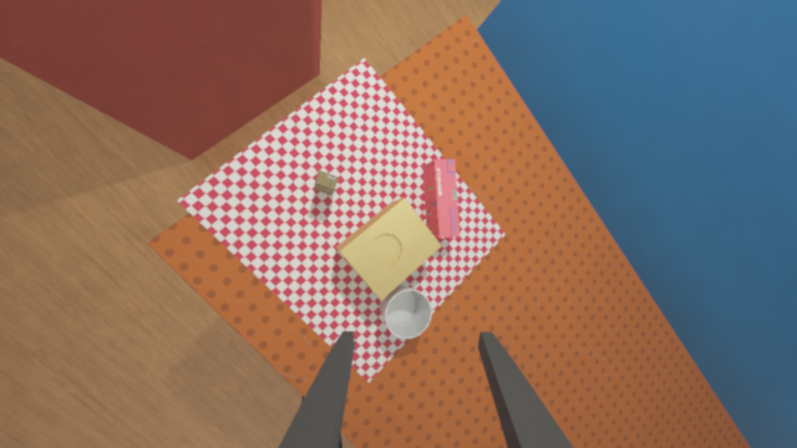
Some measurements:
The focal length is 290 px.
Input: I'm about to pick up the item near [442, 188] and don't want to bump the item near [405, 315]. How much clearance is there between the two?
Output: Around 2.8 inches.
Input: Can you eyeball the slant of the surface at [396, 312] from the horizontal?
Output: Around 0 deg.
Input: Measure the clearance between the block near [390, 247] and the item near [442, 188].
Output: Around 0.4 inches.
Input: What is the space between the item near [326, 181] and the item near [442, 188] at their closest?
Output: Around 4.9 inches.
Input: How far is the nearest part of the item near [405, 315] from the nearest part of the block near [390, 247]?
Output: Around 0.4 inches.
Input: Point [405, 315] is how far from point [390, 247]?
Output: Around 4.8 inches.
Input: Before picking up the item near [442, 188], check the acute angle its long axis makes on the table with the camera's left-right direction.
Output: Around 86 deg.
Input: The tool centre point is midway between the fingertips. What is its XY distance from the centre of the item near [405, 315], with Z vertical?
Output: Around 3.1 inches.
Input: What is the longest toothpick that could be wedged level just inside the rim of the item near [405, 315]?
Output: Around 2.3 inches.
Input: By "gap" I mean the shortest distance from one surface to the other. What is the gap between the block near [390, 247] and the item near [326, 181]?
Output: Around 2.2 inches.
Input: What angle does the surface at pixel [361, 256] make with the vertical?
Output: Around 90 deg.
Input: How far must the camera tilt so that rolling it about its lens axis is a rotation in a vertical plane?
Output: Around 74 deg.
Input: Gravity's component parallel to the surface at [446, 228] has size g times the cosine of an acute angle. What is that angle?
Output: Around 89 deg.
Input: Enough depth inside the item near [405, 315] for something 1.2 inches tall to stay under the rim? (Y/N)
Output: Y.
